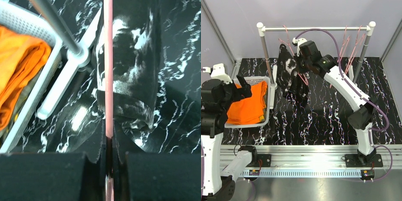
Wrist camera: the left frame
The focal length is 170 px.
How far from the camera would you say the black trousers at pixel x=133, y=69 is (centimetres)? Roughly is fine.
It's roughly 18 centimetres from the lens.
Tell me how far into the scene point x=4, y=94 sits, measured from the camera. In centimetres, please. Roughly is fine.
Maybe 34 centimetres.
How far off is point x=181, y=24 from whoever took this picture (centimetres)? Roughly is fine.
Its depth is about 42 centimetres.
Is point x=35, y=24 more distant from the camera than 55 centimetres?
No.
